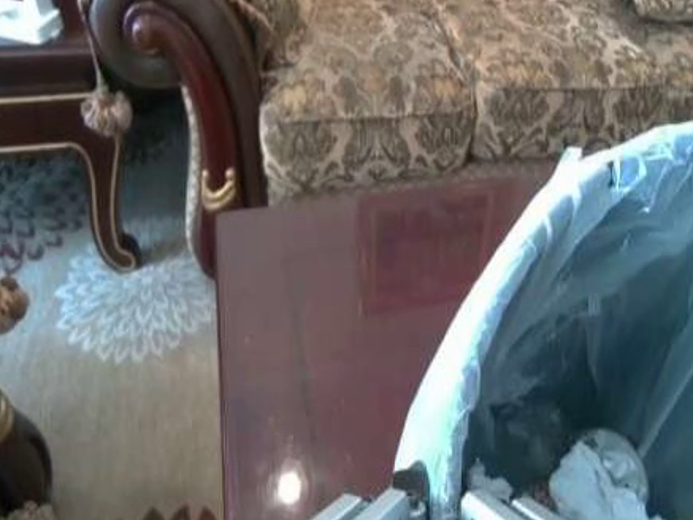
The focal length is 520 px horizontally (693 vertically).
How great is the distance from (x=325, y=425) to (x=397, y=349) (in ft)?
0.424

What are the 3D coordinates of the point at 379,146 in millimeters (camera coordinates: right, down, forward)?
(85, -204, 1261)

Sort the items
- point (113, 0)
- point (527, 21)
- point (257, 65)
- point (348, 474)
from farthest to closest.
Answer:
1. point (527, 21)
2. point (257, 65)
3. point (113, 0)
4. point (348, 474)

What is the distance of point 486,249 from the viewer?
0.808m

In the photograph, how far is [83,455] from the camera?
117.5 cm

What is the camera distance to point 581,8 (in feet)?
5.006

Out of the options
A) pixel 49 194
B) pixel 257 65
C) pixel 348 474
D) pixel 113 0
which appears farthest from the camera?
pixel 49 194

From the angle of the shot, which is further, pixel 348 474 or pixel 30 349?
pixel 30 349

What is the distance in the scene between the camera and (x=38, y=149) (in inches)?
50.33

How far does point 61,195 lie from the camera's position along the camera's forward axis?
5.398ft

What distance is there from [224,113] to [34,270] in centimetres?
69.5

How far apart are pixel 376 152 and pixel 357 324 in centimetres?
60.6

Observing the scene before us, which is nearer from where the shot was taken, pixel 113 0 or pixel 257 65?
pixel 113 0

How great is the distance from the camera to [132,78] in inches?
45.61

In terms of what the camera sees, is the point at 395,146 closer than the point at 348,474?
No

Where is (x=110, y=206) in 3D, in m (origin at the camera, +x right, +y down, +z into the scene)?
(-0.592, -0.097, 1.384)

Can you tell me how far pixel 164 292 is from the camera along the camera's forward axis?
4.710 ft

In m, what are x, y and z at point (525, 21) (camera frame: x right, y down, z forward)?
(0.505, -0.501, 1.433)

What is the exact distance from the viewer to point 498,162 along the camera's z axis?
1328mm

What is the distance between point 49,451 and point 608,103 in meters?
1.481

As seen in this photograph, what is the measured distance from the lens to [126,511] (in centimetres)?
109.9

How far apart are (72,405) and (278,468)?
2.833ft

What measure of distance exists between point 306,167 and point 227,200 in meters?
0.201
